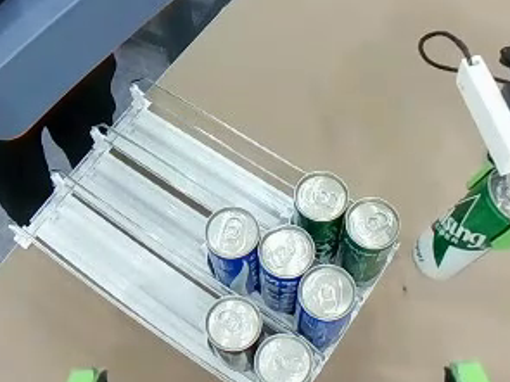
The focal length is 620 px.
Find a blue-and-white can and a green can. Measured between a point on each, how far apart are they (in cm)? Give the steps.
Blue-and-white can: at (232, 232), depth ≈ 56.6 cm
Green can: at (370, 235), depth ≈ 56.3 cm
Gap in the image plane ≈ 12.6 cm
Depth gap = 56.6 − 56.3 = 0.3 cm
Total distance = √(gap in the image plane² + depth gap²) = √(12.6² + 0.3²) = 12.6 cm
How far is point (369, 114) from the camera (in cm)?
78.6
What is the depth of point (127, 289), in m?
0.678
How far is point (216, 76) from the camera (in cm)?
80.9
